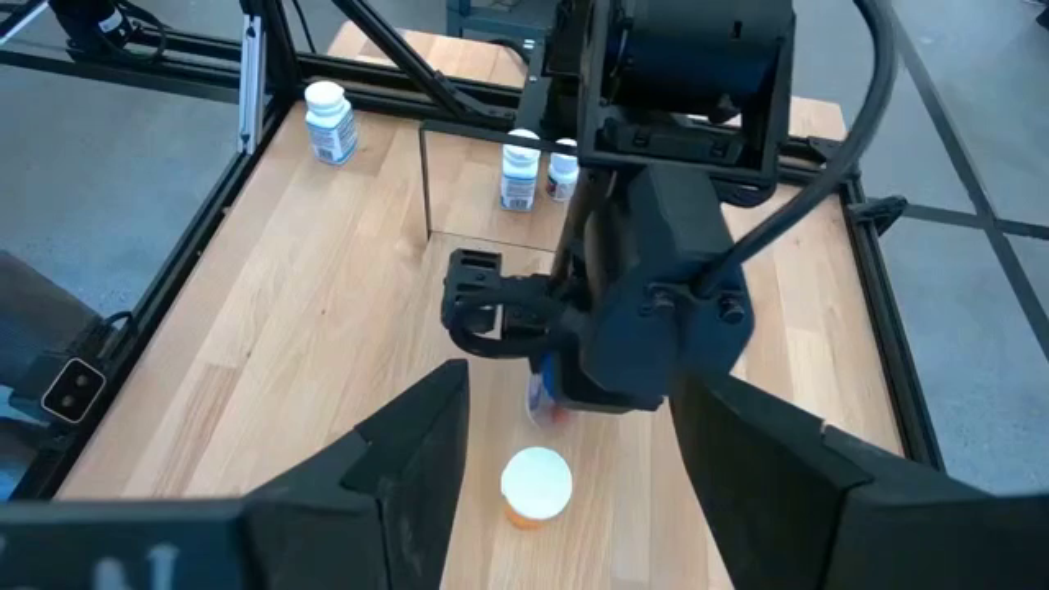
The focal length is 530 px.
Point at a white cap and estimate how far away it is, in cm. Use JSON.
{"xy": [536, 474], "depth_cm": 34.9}
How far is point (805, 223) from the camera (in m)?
0.648
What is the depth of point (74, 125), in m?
1.736
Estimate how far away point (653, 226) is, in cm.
18.6
